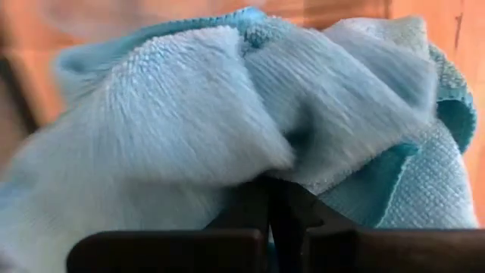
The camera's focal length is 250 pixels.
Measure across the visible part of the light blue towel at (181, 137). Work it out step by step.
Actual span ≈ 17.9 cm
Opposite edges: (16, 156), (470, 105)
Span in pixels = sqrt((470 - 16)^2 + (156 - 105)^2) = 457 px
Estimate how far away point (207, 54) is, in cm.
8.7
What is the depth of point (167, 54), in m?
0.088
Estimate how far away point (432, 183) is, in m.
0.088
